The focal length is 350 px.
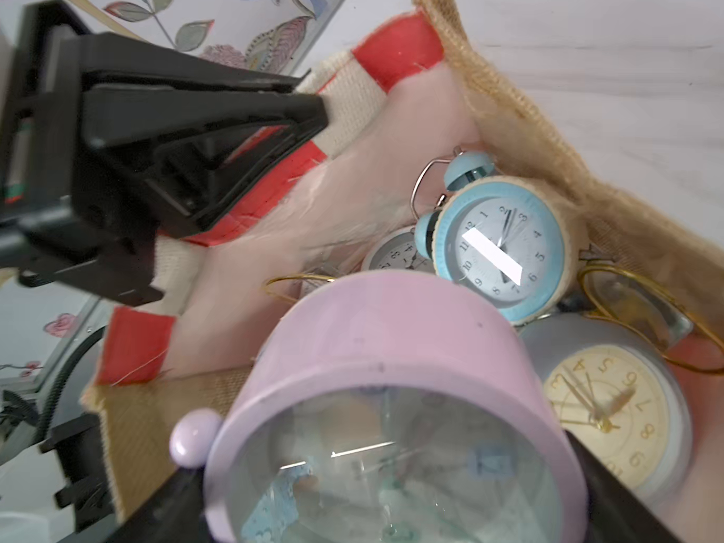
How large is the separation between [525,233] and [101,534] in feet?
1.874

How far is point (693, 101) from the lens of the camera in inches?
10.89

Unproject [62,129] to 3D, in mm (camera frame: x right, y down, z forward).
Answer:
(-96, -43, 120)

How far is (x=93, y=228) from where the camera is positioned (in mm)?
113

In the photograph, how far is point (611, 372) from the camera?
6.13 inches

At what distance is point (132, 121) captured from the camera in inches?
4.90

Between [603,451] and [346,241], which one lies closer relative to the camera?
[603,451]

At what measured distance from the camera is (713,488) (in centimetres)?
13.1

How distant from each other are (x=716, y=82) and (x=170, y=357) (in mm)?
458

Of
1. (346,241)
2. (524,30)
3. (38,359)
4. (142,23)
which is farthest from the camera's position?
(38,359)

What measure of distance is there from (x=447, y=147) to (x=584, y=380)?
5.67 inches

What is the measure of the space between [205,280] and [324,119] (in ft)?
0.370

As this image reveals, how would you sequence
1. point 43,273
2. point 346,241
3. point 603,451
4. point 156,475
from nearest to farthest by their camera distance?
point 43,273
point 603,451
point 156,475
point 346,241

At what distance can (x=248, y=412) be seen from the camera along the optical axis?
73 millimetres

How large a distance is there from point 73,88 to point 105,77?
11 millimetres

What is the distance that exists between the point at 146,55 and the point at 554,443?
0.176 metres

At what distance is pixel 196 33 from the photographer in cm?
46.7

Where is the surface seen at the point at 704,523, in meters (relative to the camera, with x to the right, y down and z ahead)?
(0.130, 0.089, 0.128)

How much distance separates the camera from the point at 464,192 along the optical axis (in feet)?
0.661

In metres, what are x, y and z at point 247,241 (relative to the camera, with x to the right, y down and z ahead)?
(-0.066, -0.017, 0.210)

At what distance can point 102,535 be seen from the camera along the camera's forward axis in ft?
1.503

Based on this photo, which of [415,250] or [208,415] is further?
[415,250]

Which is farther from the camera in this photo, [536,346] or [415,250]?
[415,250]
